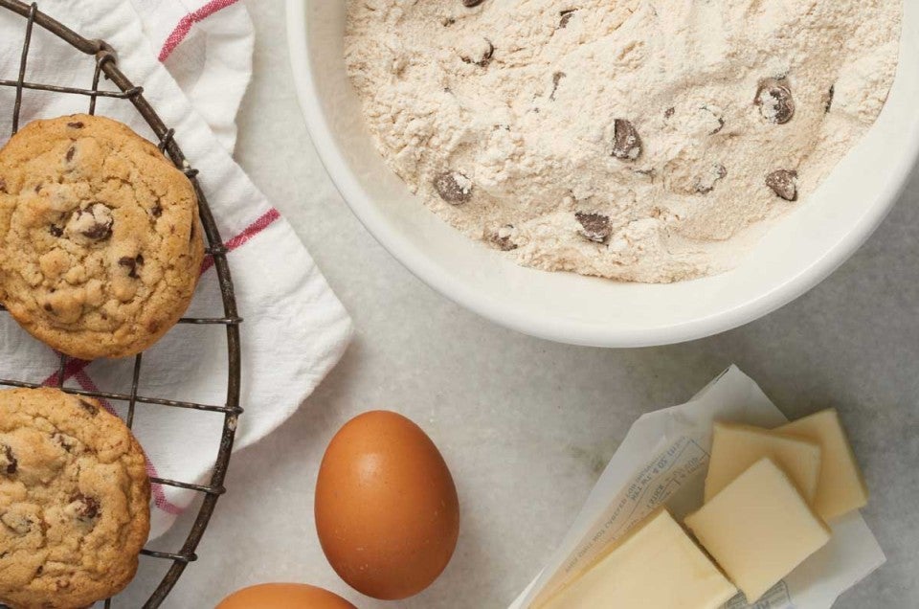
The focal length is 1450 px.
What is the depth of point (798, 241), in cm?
38.8
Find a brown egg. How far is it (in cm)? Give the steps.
Position in the image: (386, 507)
Opposite edges: (374, 411), (397, 598)
Size in the image = √((397 - 374)² + (598 - 411)²) = 188 px
Actual size ≈ 5.7 cm
Distance = focal length × actual size / size in the image = 1450 × 5.7 / 188 = 44.0 cm
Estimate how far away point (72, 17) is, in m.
0.450
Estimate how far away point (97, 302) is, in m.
0.420
